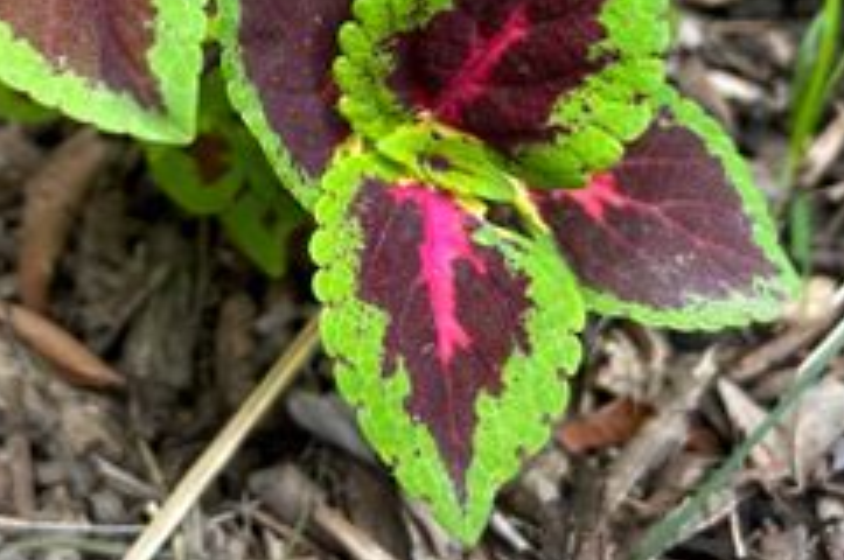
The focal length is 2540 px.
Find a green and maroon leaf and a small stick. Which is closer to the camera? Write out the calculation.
Green and maroon leaf: pixel (443, 334), depth ≈ 45.5 cm
Small stick: pixel (8, 519), depth ≈ 53.7 cm
Depths: 45.5 < 53.7
Closer: green and maroon leaf
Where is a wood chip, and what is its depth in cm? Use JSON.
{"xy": [47, 344], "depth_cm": 56.4}
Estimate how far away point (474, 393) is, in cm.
45.1
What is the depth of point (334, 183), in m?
0.458
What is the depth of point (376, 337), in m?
0.450
